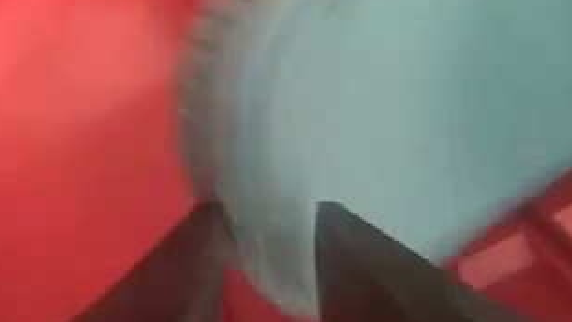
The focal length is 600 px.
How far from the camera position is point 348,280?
8.9 cm

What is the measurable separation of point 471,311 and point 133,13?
13.5 centimetres

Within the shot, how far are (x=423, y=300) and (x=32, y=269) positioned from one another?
166 mm

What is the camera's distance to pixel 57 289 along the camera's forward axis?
20.7 centimetres

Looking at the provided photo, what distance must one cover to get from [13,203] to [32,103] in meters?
0.04

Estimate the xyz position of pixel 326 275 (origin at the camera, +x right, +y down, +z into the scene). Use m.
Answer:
(0.006, 0.018, 0.098)

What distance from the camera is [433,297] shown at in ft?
0.24

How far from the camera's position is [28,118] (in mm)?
176

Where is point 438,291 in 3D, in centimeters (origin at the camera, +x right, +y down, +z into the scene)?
(1.8, 1.5, 7.5)

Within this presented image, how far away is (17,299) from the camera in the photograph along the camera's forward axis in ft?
0.67

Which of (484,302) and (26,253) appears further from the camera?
(26,253)

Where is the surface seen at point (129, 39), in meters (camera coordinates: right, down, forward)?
(-0.048, -0.037, 0.175)

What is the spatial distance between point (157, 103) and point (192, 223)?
0.10 meters

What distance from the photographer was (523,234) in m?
0.17

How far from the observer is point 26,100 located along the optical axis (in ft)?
0.57

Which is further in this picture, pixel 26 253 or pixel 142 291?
pixel 26 253

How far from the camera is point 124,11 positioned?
0.17 metres

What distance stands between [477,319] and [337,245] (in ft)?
0.09

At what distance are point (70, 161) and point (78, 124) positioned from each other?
0.01 meters

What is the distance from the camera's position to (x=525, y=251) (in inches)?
6.71
